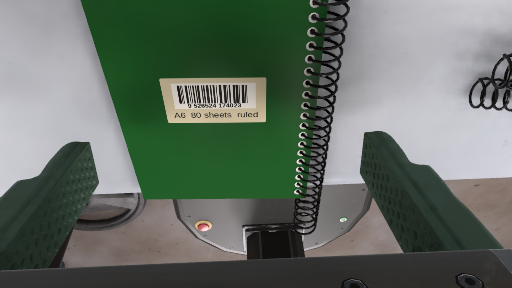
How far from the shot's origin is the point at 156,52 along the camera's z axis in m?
0.170

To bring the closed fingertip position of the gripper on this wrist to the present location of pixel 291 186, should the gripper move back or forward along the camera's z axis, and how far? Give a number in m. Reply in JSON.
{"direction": "forward", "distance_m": 0.065}

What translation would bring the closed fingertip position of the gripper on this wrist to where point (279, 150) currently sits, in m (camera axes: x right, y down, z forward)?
(0.024, -0.002, 0.046)

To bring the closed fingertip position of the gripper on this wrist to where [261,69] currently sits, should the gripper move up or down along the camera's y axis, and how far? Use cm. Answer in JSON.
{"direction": "up", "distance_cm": 3.9}

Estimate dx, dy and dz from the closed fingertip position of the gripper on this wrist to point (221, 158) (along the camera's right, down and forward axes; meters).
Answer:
(-0.008, 0.002, 0.050)

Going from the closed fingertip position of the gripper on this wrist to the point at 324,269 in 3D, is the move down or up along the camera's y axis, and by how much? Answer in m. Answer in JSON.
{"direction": "down", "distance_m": 0.018}

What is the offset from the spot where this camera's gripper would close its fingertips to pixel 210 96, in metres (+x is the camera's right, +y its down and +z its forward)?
(-0.011, -0.028, 0.022)

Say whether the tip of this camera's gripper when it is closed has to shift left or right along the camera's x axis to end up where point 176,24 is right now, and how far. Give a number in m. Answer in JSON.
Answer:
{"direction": "left", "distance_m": 0.022}

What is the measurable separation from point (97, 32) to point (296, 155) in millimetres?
114

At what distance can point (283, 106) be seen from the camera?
189mm

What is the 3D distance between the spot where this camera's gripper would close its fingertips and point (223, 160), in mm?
51

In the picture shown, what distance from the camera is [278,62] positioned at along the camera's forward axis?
173mm

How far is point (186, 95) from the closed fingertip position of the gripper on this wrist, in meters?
0.042

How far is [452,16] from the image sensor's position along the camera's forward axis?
0.570 ft

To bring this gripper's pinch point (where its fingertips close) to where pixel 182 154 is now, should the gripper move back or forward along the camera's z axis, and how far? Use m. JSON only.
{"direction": "forward", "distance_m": 0.047}

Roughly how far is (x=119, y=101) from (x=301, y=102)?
0.287ft

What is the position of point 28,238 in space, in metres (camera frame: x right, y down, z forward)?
(-0.065, 0.027, 0.111)

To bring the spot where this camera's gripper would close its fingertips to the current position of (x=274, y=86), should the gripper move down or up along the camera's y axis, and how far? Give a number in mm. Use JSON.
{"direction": "up", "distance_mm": 32}

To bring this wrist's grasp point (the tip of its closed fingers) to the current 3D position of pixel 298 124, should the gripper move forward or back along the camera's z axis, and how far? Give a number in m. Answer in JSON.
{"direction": "forward", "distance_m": 0.033}

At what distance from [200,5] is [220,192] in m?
0.114
